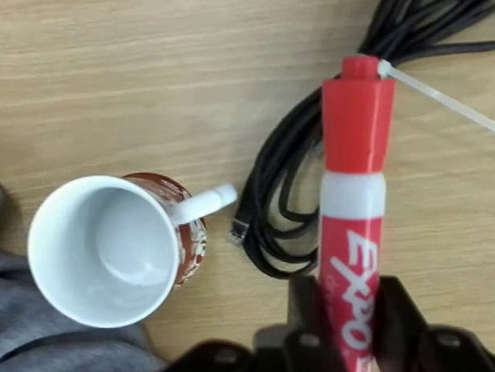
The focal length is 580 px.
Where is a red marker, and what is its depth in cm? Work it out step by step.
Position in the image: (357, 95)
Endpoints: (321, 219), (381, 224)
Size in the image = √((381 - 321)² + (224 - 219)²) = 60 px
Physical size ≈ 1.5 cm
Distance = focal length × physical size / size in the image = 580 × 1.5 / 60 = 14.5 cm
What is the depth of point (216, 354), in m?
0.12
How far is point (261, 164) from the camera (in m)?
0.38
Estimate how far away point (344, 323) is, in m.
0.16
